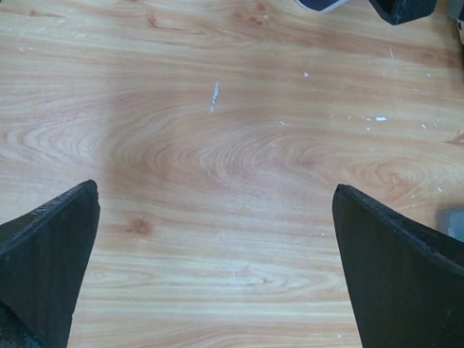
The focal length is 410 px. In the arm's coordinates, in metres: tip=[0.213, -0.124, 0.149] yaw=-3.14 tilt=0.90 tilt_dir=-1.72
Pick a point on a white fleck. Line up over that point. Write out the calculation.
White fleck: at (216, 90)
Where the gripper would land: (177, 168)
Error right in the picture ≈ 0.026 m
Error up in the picture ≈ 0.056 m
Picture right, in the arm's axes = (cos(yaw), sin(yaw)) = (cos(-3.14), sin(-3.14)) = (-1.000, -0.002)
Picture up, in the arm's axes = (-sin(yaw), cos(yaw)) = (0.002, -1.000)
Move = error right × picture right + error up × picture up = 0.026 × (-1.000, -0.002) + 0.056 × (0.002, -1.000) = (-0.026, -0.056) m
Target = tip + move = (0.213, -0.124) + (-0.026, -0.056) = (0.187, -0.180) m
Length of the move = √((-0.026)² + (-0.056)²) = 0.062 m
Lined up to begin with (within 0.02 m)? 0.062 ≥ 0.02, so no
